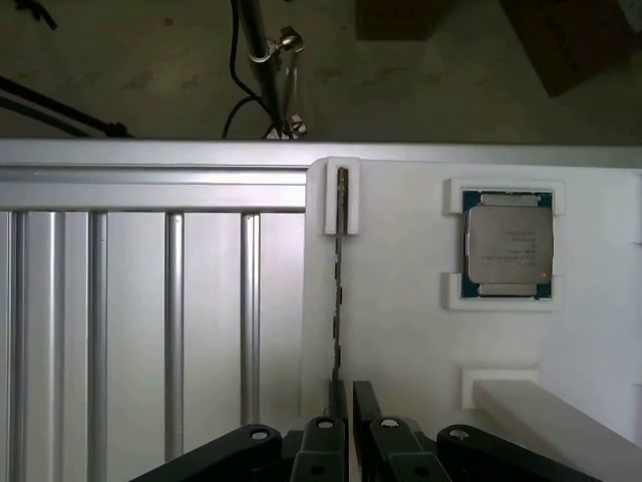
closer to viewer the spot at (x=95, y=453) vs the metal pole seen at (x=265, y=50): The spot at (x=95, y=453).
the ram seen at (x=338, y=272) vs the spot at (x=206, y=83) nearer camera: The ram seen at (x=338, y=272).
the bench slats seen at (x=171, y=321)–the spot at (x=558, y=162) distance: 222 mm.
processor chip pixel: (x=506, y=244)
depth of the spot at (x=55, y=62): 1041 mm.
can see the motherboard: No.
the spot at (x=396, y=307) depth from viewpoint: 200 mm.
